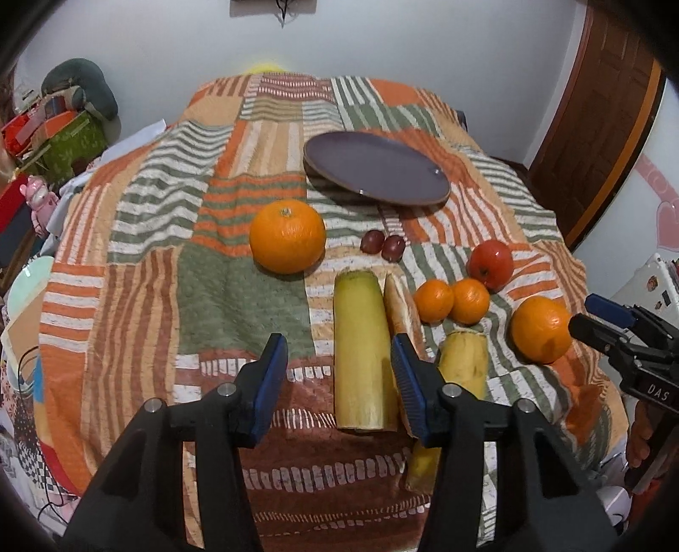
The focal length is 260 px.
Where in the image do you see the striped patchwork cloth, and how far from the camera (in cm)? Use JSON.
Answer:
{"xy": [170, 238], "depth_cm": 20.1}

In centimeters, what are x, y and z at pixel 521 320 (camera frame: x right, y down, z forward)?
(15.6, 4.1, 18.4)

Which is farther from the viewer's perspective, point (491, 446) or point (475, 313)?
point (475, 313)

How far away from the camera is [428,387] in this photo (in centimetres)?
7.3

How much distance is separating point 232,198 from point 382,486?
0.944 ft

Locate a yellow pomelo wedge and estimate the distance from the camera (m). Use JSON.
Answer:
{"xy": [361, 348], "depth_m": 0.145}

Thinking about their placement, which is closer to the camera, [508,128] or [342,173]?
[342,173]

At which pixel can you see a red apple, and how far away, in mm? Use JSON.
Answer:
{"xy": [490, 263], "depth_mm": 214}

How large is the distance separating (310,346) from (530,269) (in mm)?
260

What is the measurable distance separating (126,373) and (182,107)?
1.46 meters

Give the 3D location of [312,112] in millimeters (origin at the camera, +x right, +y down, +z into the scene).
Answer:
(-54, -311, 434)

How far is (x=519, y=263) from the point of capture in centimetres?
26.3

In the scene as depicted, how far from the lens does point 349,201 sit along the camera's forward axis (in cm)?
28.0

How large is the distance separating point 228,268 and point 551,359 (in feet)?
0.95

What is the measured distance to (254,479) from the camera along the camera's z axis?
0.11 m

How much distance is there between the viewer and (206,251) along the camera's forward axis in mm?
202

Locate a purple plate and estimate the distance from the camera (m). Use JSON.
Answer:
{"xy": [377, 170], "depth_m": 0.314}

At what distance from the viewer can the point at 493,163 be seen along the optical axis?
413 millimetres

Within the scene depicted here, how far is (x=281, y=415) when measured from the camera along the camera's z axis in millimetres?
131

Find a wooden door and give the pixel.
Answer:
(602, 118)

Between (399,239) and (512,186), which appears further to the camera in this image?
(512,186)

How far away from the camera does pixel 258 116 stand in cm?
39.3
